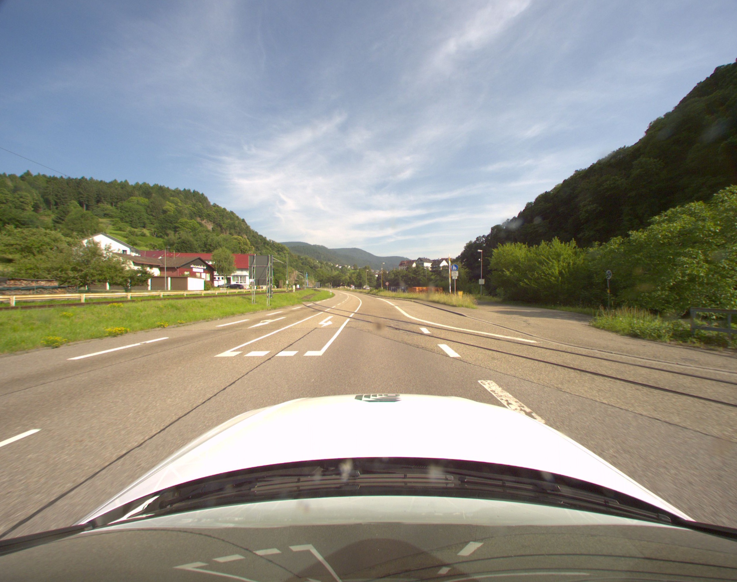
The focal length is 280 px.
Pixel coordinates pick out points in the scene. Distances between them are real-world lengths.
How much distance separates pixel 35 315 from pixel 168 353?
7319 mm

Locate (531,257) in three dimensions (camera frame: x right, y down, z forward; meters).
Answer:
(17.68, -3.53, 30.84)

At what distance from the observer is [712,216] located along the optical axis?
42.3ft

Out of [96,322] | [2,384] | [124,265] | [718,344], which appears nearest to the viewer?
[2,384]

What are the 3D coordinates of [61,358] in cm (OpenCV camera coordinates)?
(-704, 154, 622)

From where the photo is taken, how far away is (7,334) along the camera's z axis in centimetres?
774

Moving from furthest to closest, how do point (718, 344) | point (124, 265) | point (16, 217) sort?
point (16, 217)
point (124, 265)
point (718, 344)

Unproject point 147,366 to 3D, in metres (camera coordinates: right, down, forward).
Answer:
(-4.40, 1.48, 5.37)

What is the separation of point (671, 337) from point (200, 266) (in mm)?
80688

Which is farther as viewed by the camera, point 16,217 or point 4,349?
point 16,217

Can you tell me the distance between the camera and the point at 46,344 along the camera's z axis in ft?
25.9

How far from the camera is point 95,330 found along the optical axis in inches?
369

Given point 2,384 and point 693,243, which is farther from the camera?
point 693,243

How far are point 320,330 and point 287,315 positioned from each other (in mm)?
7735

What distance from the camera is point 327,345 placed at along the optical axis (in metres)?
7.36

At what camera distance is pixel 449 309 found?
18932 millimetres

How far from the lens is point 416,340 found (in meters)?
7.91

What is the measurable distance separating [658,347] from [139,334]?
15.7 m

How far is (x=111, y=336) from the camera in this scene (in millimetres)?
9349

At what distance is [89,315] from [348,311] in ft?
41.0

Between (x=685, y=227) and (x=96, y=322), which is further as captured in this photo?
(x=685, y=227)

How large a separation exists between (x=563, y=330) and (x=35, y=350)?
51.3ft

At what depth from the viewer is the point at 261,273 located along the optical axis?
2607 centimetres
